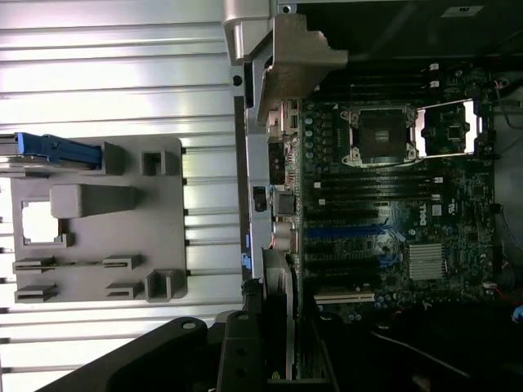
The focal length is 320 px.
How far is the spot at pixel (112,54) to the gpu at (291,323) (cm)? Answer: That's roughly 42.1 cm.
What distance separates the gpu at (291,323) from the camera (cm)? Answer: Maybe 12.5 cm.
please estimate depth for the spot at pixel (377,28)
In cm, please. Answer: It's roughly 31.6 cm from the lens.
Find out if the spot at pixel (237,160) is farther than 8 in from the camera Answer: yes
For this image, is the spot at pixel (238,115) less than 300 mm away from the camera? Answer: no
